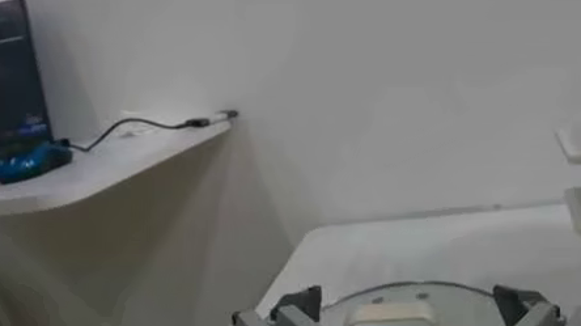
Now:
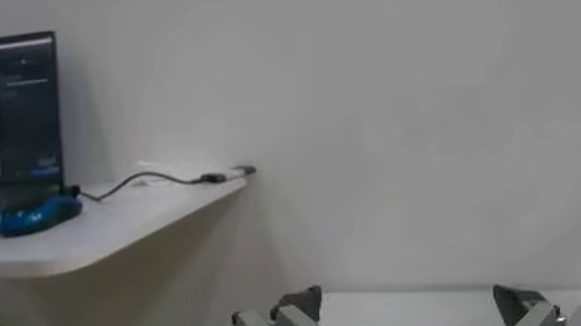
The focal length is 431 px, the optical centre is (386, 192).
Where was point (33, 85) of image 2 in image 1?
[9, 43]
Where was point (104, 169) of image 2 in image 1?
[89, 124]
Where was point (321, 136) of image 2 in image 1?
[298, 75]
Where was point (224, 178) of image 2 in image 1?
[208, 122]
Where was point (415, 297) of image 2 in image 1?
[401, 225]
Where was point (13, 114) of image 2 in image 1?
out of view
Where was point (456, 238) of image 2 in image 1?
[436, 166]
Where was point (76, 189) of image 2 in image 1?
[64, 141]
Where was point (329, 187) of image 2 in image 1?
[311, 126]
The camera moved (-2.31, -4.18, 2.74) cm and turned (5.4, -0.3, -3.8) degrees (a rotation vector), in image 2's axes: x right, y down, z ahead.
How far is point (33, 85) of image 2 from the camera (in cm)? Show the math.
Same point in image 1: (9, 43)
Lens distortion: small
With the camera's turn undone = (9, 43) rotated by (-5.4, 0.3, 3.8) degrees = (33, 64)
Parallax in y = 64 - 85 = -21 px
Pixels from centre = 64 - 192 = -128 px
Depth = (focal length · move down - pixels from centre · move ahead) / parallax = (431 · (-4.18) - (-128) · 2.74) / (-21) = (-1801.58 - (-350.72)) / (-21) = -1450.86 / (-21) = 69.1 cm
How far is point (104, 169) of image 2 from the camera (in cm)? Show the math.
Same point in image 1: (89, 124)
Lens distortion: small
With the camera's turn undone = (89, 124) rotated by (-5.4, 0.3, 3.8) degrees = (100, 146)
Parallax in y = 146 - 169 = -23 px
Pixels from centre = 146 - 192 = -46 px
Depth = (focal length · move down - pixels from centre · move ahead) / parallax = (431 · (-4.18) - (-46) · 2.74) / (-23) = (-1801.58 - (-126.04)) / (-23) = -1675.54 / (-23) = 72.8 cm
